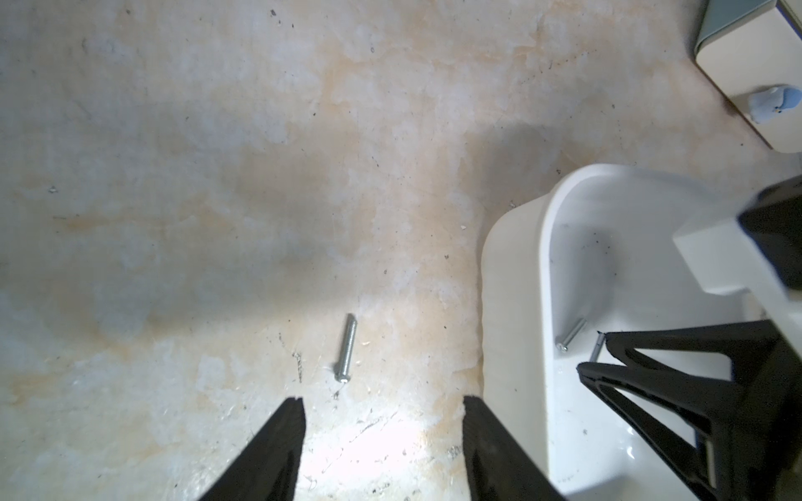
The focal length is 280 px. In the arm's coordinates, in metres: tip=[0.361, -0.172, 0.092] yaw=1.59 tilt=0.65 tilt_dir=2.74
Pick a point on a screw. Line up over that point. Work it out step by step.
Screw: pixel (343, 366)
Where the gripper would land: (354, 357)
Error right in the picture ≈ -0.006 m
Error up in the picture ≈ -0.005 m
Picture right, in the arm's axes = (cos(yaw), sin(yaw)) = (cos(1.59), sin(1.59)) = (-0.019, 1.000)
Picture up, in the arm's axes = (-sin(yaw), cos(yaw)) = (-1.000, -0.019)
Move = error right × picture right + error up × picture up = -0.006 × (-0.019, 1.000) + (-0.005) × (-1.000, -0.019) = (0.005, -0.006) m
Target = tip + move = (0.361, -0.172) + (0.005, -0.006) = (0.366, -0.178) m
Distance to move = √(0.005² + (-0.006)²) = 0.008 m
Lined up before the move (within 0.02 m)? 0.008 < 0.02, so yes
